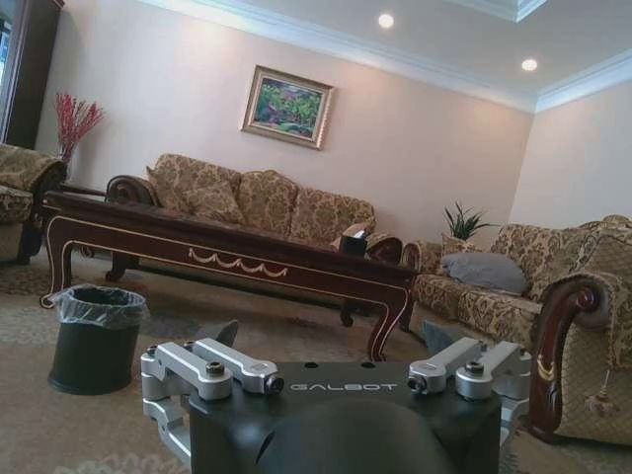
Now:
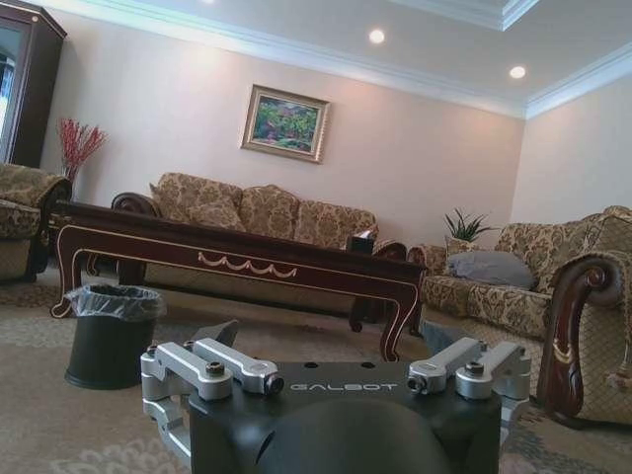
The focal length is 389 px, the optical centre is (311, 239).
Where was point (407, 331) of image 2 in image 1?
[398, 327]
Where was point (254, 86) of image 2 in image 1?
[257, 67]
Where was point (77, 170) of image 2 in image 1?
[74, 147]
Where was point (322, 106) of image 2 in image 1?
[326, 90]
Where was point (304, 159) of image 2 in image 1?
[305, 145]
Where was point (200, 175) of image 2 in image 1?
[199, 158]
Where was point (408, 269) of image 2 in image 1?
[400, 272]
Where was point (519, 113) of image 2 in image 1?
[529, 106]
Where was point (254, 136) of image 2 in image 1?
[255, 119]
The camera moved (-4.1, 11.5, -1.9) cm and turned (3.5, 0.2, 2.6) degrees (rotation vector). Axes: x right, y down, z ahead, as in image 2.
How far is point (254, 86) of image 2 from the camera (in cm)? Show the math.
Same point in image 1: (257, 67)
Lens distortion: small
Without the rotation = (257, 67) rotated by (-3.5, -0.2, -2.6) degrees = (250, 97)
Shift in y = 97 - 86 = 11 px
Pixels from centre = 97 - 239 = -142 px
Depth = (focal length · move down - pixels from centre · move ahead) / shift = (389 · 11.5 - (-142) · (-1.9)) / 11 = (4473.5 - 269.8) / 11 = 4203.7 / 11 = 382.2 cm
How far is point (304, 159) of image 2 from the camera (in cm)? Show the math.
Same point in image 1: (305, 145)
Lens distortion: small
Without the rotation = (305, 145) rotated by (-3.5, -0.2, -2.6) degrees = (300, 170)
Shift in y = 170 - 159 = 11 px
Pixels from centre = 170 - 239 = -69 px
Depth = (focal length · move down - pixels from centre · move ahead) / shift = (389 · 11.5 - (-69) · (-1.9)) / 11 = (4473.5 - 131.1) / 11 = 4342.4 / 11 = 394.8 cm
